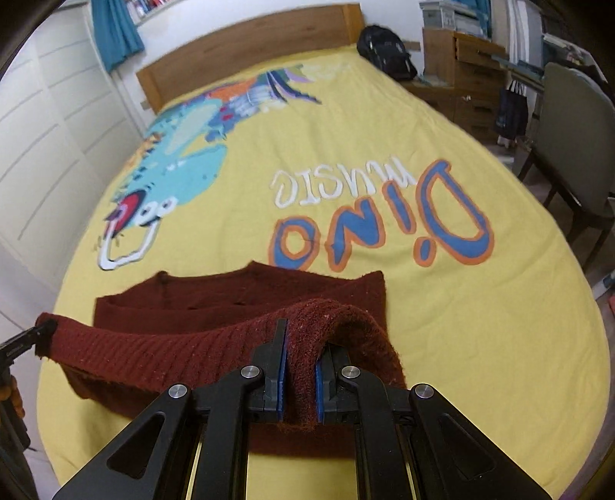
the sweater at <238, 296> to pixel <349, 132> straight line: 48cm.
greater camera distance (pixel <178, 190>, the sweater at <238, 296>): Pixel <178, 190>.
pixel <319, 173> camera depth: 44cm.
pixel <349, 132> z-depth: 53cm.
